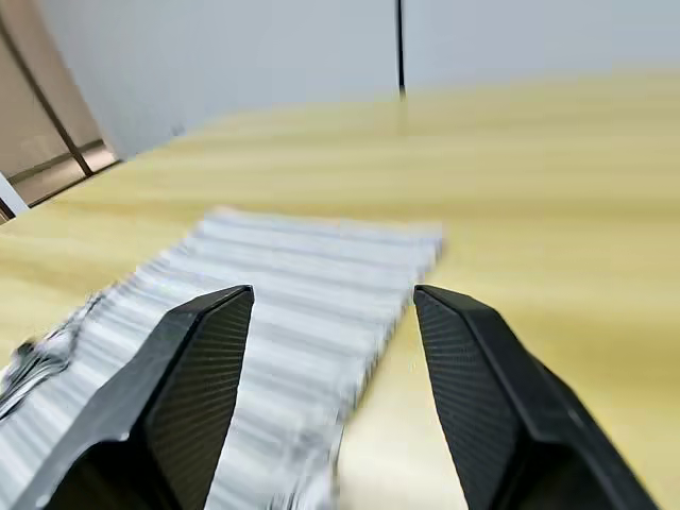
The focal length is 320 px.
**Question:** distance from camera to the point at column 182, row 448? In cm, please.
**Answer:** 6.2

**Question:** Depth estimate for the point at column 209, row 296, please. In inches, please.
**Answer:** 3.4

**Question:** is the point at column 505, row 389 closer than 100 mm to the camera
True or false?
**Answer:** true

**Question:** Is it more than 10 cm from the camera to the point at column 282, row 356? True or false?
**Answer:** true

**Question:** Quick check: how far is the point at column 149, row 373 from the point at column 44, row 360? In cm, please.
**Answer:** 31.1

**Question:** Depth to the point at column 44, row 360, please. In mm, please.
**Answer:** 274

